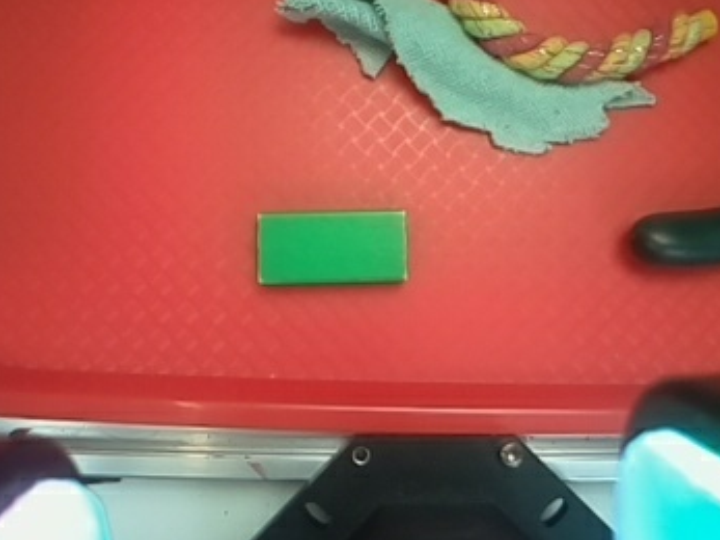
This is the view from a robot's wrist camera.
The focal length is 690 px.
From the look of it, point (582, 354) is 0.293 m from the camera.
Measured from the camera, point (436, 9) is 0.285 m away.
The straight-line distance between point (582, 354) and point (550, 516) is 0.067 m.
Seen from the camera, point (550, 516) lies at a depth of 0.280 m.
The estimated depth of point (550, 225) from the camera is 0.293 m.
The distance between the lens and point (88, 32) is 0.293 m.
From the look of it, point (403, 487) is 0.279 m from the camera.
